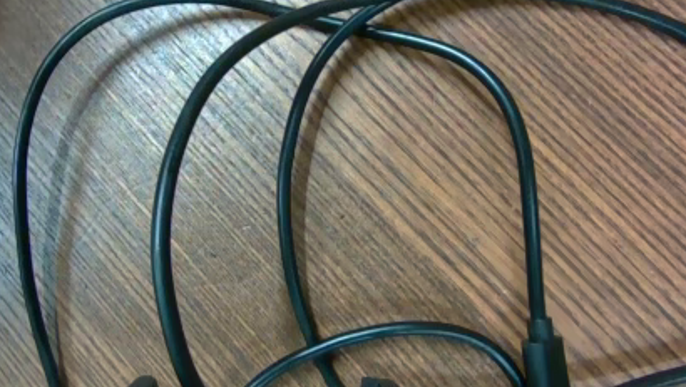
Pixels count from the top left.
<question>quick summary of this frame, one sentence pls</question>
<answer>Black cabling is looped and crossed over a brown wood-grain surface, with a connector-like end at the lower right.</answer>
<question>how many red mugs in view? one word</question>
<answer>Zero</answer>
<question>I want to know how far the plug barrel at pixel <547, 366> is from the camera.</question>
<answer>13.1 centimeters</answer>
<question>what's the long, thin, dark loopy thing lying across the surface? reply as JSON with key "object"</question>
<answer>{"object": "cable"}</answer>
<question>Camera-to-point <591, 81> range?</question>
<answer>14.3 centimeters</answer>
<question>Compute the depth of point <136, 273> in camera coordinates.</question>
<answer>14.3 centimeters</answer>
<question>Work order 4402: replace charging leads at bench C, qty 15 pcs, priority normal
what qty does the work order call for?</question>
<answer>15 pcs</answer>
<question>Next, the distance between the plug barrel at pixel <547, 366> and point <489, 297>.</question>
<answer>2.0 centimeters</answer>
